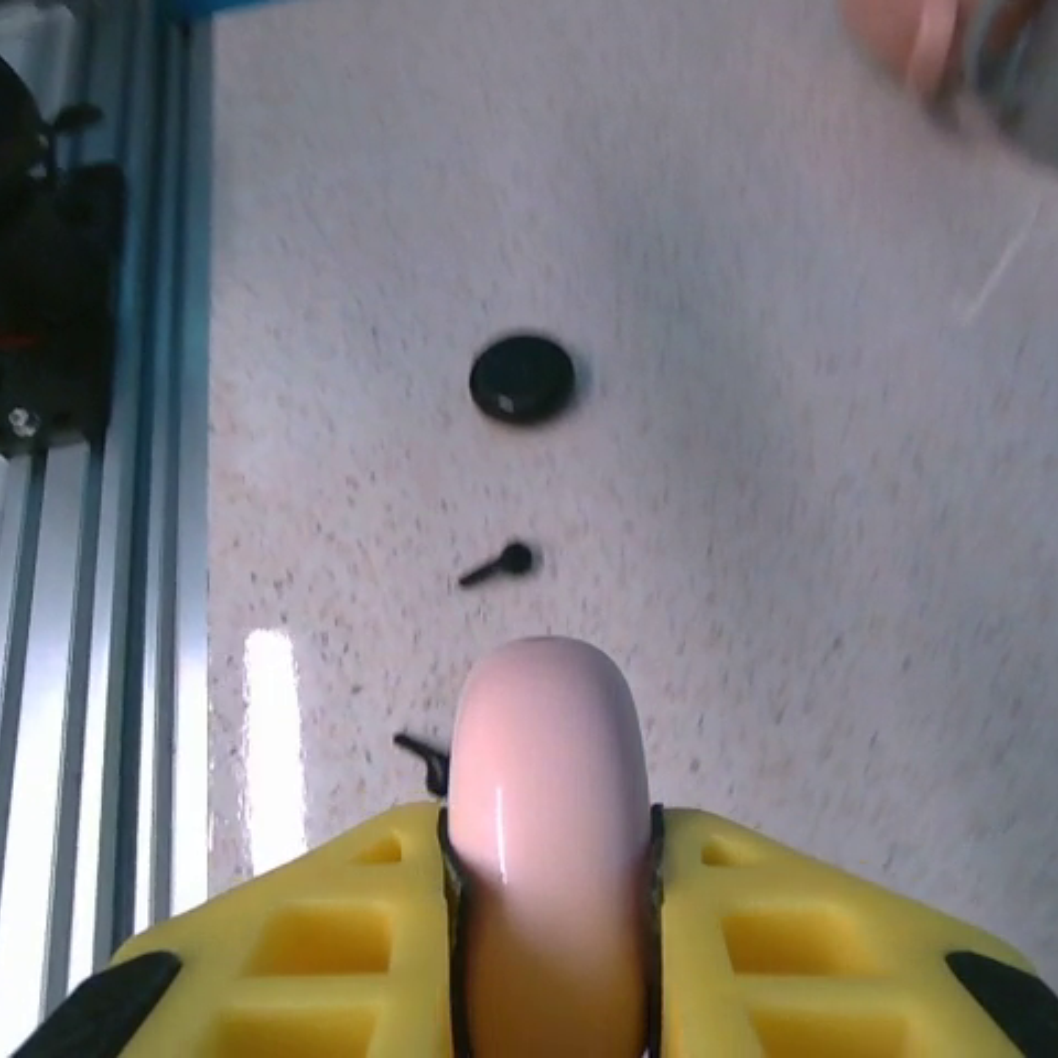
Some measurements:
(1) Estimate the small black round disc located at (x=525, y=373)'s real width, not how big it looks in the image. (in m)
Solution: 0.047 m
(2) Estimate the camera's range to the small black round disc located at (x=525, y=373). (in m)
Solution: 0.392 m
